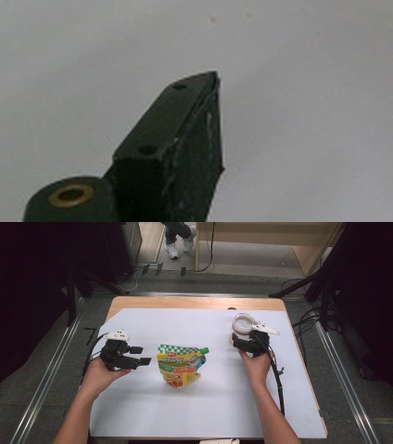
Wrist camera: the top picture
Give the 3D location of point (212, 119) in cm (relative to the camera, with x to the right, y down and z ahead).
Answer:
(0.4, 0.2, 10.1)

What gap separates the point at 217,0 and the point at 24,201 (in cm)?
11.6

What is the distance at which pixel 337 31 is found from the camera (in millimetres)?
219

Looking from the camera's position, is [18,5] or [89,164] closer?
[89,164]

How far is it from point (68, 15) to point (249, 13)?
0.08 meters

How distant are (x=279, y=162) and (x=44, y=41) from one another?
11.0cm

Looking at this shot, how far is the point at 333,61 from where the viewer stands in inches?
8.35

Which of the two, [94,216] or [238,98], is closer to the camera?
[94,216]

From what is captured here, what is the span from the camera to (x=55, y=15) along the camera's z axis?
0.22 metres

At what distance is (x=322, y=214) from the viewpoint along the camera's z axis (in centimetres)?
18.2

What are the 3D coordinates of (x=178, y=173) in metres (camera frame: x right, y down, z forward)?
(-0.003, 0.010, 0.080)

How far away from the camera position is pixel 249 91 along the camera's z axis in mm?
204

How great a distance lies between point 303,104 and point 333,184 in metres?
0.04

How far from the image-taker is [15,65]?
0.680ft

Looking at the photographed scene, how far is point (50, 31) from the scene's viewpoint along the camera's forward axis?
21.5cm

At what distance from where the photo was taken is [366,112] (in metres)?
0.20

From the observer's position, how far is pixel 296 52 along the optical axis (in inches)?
8.39

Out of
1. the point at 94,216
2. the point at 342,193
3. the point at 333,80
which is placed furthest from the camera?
the point at 333,80

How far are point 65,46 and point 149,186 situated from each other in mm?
149

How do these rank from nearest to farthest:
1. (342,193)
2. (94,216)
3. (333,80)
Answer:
(94,216), (342,193), (333,80)

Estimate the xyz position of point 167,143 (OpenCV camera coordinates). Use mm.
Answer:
(-4, 5, 78)

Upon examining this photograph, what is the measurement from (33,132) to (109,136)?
0.090ft
